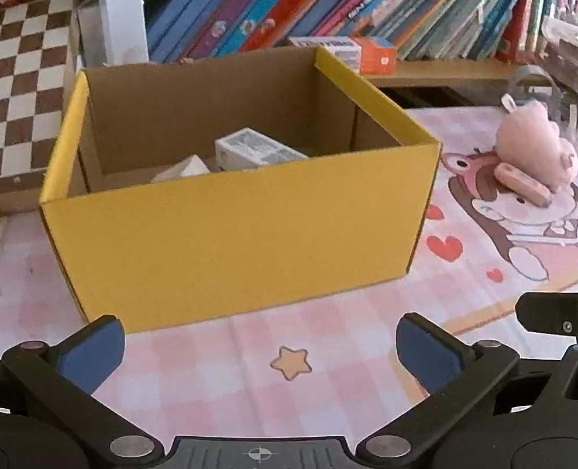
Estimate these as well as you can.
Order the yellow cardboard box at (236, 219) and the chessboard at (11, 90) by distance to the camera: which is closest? the yellow cardboard box
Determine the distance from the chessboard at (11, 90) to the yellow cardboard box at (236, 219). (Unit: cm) 31.6 cm
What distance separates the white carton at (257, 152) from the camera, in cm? 36.3 cm
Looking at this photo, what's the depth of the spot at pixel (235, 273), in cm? 27.4 cm
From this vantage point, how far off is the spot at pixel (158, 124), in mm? 408 mm
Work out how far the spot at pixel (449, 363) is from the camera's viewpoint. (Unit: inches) 4.0 in
